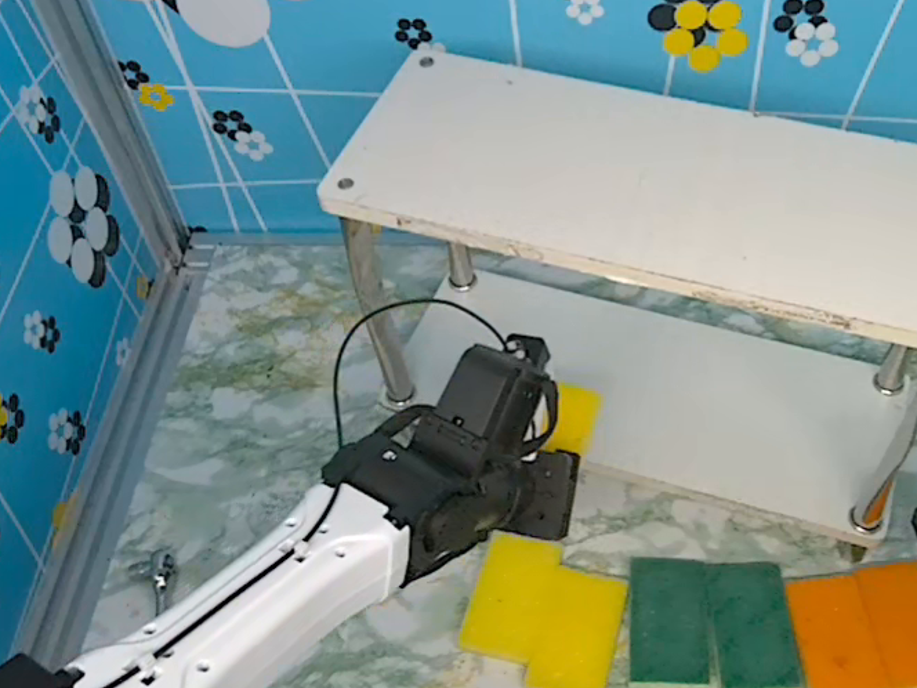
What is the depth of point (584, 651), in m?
0.903
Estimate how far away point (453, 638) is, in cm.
91.6
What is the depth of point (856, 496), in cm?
93.3
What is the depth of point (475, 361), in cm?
65.0
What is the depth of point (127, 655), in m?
0.462
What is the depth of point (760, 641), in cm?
89.7
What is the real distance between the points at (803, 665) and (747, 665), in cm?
5.0
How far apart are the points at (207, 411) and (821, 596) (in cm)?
65.5
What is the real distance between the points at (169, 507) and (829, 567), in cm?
65.2
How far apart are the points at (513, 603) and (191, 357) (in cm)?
47.8
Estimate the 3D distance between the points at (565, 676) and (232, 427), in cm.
45.0
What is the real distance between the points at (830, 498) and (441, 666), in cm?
38.3
